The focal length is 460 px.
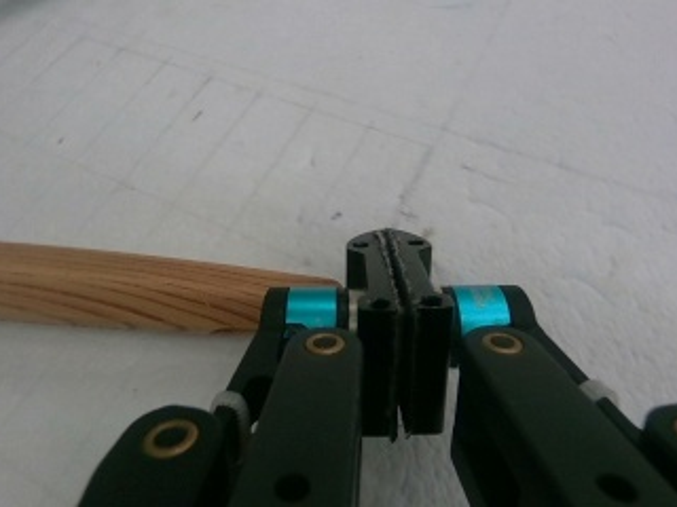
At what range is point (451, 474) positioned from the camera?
0.090 metres

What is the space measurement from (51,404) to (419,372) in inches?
3.41

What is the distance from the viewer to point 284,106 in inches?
5.69

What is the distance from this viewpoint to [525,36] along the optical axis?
0.500ft

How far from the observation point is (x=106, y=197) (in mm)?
133

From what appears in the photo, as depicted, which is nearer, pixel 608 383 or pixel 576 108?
pixel 608 383

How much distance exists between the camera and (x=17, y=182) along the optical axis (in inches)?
5.42

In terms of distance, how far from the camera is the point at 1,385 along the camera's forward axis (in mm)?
109

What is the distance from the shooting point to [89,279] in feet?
0.345

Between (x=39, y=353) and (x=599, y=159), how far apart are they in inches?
6.13

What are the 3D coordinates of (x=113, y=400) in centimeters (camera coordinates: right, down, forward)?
(-5.2, 3.4, 10.5)

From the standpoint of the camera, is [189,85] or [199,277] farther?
[189,85]

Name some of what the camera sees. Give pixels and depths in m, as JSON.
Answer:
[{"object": "wooden handle", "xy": [79, 286], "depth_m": 0.106}]

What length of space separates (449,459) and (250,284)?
0.051 metres

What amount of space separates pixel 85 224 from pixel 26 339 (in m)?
0.034

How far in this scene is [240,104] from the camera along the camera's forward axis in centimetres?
14.7

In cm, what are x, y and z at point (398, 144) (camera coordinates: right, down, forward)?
(1.8, -3.2, 13.4)
